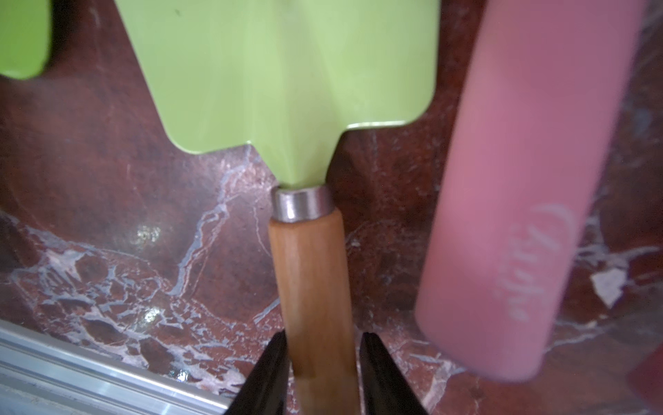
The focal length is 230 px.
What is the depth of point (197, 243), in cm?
9.5
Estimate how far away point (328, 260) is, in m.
0.07
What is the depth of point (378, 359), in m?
0.07
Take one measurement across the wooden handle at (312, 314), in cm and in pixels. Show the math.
Physical size ≈ 2.1 cm
Edges: (283, 318), (351, 311)
Apparent size = √((351 − 283)² + (318 − 311)²) = 68 px
